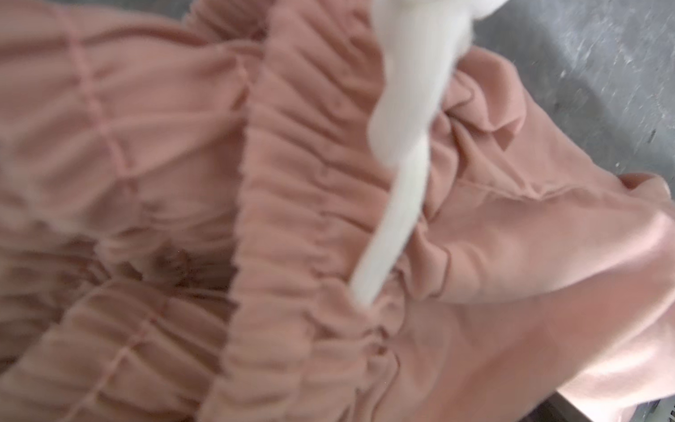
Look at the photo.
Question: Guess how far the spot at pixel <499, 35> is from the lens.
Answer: 111 millimetres

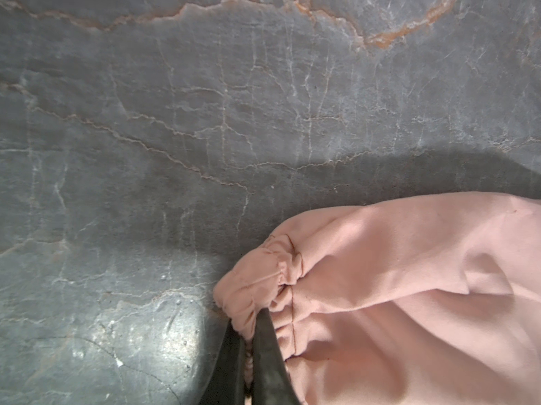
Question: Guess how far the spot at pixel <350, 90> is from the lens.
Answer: 128 millimetres

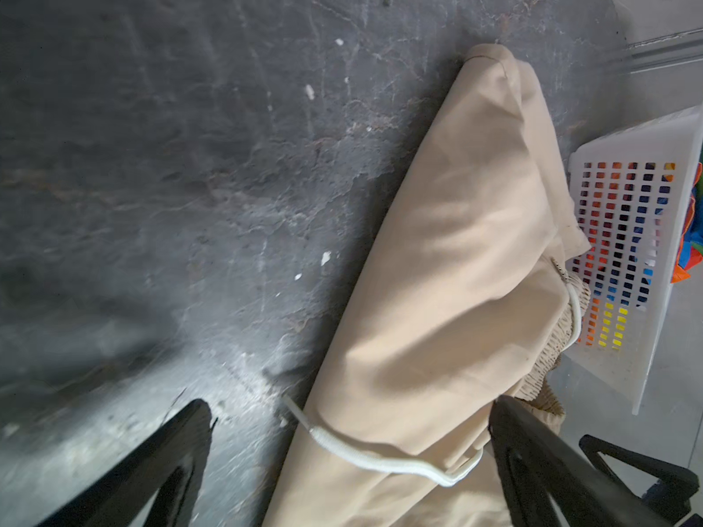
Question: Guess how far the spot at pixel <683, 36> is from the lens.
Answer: 453 millimetres

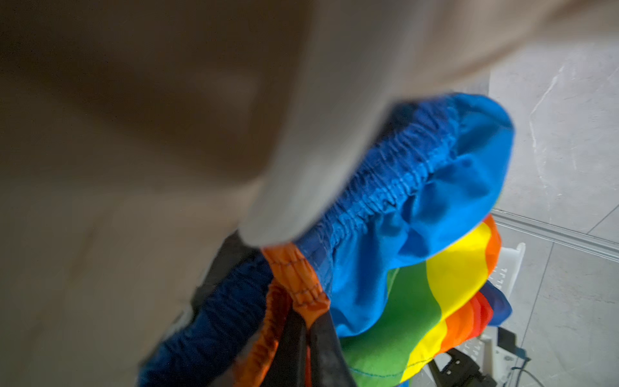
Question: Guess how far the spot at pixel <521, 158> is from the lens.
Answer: 478 millimetres

